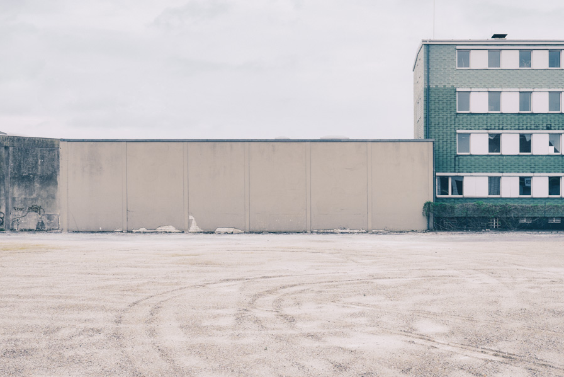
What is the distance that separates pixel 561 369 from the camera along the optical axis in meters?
4.82

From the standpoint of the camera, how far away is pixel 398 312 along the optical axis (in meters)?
7.32

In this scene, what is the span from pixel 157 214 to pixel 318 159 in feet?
30.8

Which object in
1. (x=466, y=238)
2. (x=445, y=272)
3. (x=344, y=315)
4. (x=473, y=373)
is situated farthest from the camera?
(x=466, y=238)

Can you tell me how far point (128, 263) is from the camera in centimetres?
1265

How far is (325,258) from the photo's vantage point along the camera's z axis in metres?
14.0

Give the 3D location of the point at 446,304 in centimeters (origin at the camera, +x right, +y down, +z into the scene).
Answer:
(272, 192, 778)

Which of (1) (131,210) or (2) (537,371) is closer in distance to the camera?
(2) (537,371)

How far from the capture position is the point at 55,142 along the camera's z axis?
26585 millimetres

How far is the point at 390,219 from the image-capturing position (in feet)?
86.3

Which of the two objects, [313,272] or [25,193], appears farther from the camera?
[25,193]

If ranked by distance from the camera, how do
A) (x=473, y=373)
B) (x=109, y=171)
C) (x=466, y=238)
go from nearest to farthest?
(x=473, y=373) → (x=466, y=238) → (x=109, y=171)

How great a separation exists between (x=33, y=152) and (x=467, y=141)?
26.6m

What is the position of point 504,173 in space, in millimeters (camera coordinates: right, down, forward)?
(14581, -1008, 30947)

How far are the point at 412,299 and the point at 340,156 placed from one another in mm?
18557

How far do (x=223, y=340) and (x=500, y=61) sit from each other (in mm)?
31946

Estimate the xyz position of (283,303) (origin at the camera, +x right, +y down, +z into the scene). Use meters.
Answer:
(0.03, 1.94, 8.01)

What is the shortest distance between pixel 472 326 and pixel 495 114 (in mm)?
28394

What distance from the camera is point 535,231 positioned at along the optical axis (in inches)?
1041

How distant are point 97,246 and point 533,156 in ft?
90.0

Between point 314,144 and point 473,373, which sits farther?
point 314,144

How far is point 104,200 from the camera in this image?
2622 cm

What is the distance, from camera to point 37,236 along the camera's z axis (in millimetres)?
23555
